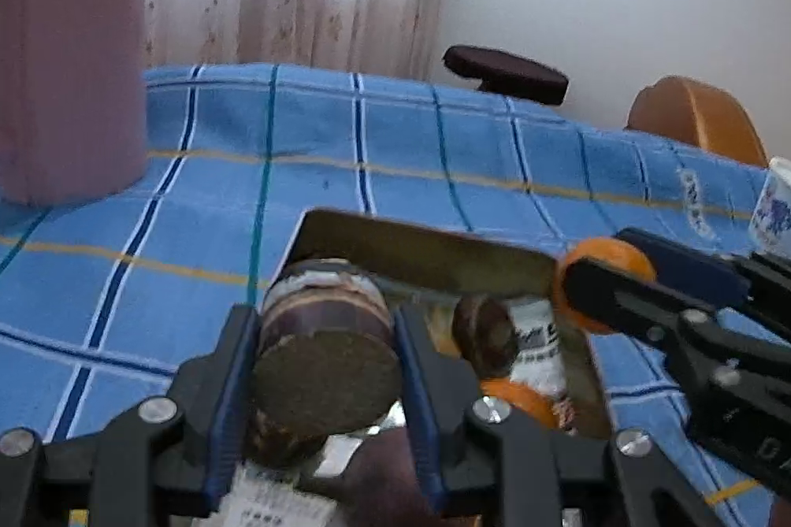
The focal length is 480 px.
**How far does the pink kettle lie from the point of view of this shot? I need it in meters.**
0.284 meters

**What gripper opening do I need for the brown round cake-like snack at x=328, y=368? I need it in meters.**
0.028 meters

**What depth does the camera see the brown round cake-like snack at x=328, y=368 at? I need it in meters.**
0.097 meters

